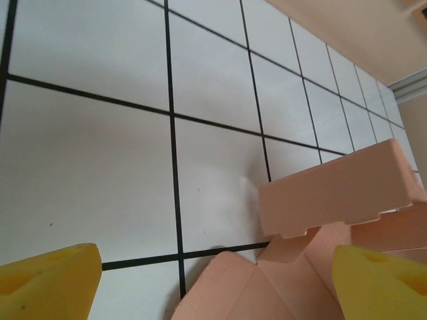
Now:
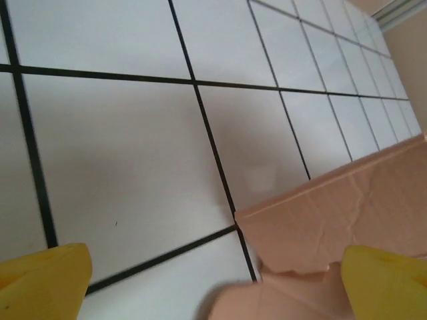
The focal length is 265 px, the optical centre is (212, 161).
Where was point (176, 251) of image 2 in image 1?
[105, 265]
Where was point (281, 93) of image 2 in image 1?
[264, 139]
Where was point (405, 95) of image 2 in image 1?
[414, 167]
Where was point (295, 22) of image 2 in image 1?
[297, 78]
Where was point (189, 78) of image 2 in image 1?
[168, 110]
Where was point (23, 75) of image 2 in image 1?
[8, 81]
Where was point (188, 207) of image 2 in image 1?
[131, 226]
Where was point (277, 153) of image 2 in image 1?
[245, 195]
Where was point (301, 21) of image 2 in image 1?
[303, 78]
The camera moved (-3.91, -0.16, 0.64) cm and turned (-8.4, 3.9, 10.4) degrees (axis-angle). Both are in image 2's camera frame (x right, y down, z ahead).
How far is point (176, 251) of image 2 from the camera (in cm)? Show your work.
In image 1: (105, 265)
Lens distortion: small
With the camera's turn undone = (105, 265) rotated by (8.4, -3.9, -10.4) degrees = (106, 243)
Disparity in x = 106 − 176 = -70 px
Pixels from centre = 106 − 212 = -106 px
Depth = (focal length × move right − pixels from centre × move ahead) / disparity = (265 × (-3.91) − (-106) × 0.64) / (-70) = (-1036.15 − (-67.84)) / (-70) = -968.31 / (-70) = 13.8 cm
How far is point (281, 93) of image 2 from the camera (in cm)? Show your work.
In image 1: (264, 139)
Lens distortion: small
With the camera's turn undone = (264, 139) rotated by (8.4, -3.9, -10.4) degrees = (238, 92)
Disparity in x = 238 − 281 = -43 px
Pixels from centre = 238 − 212 = 26 px
Depth = (focal length × move right − pixels from centre × move ahead) / disparity = (265 × (-3.91) − 26 × 0.64) / (-43) = (-1036.15 − 16.64) / (-43) = -1052.79 / (-43) = 24.5 cm
